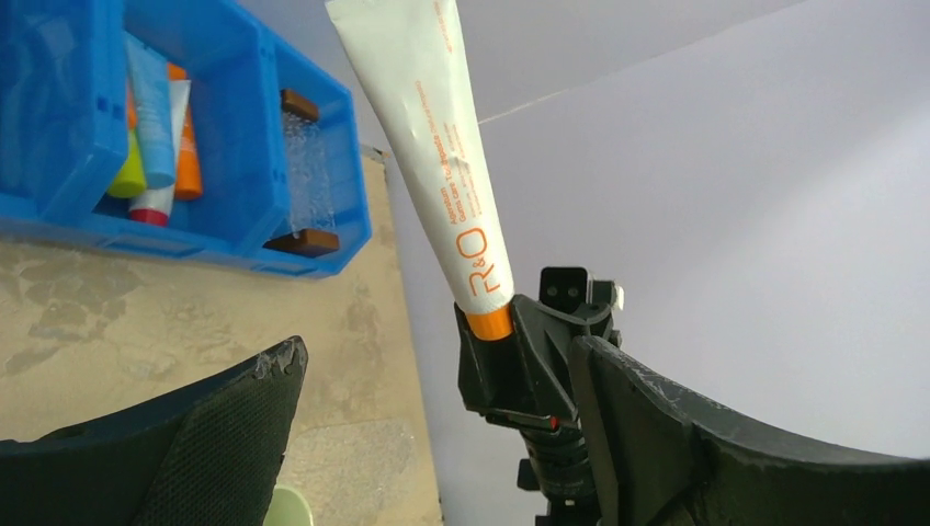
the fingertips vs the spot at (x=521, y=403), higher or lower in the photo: higher
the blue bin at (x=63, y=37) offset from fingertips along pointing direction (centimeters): 25
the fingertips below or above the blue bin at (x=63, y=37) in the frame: below
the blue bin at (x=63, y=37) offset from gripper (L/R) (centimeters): 27 to the left
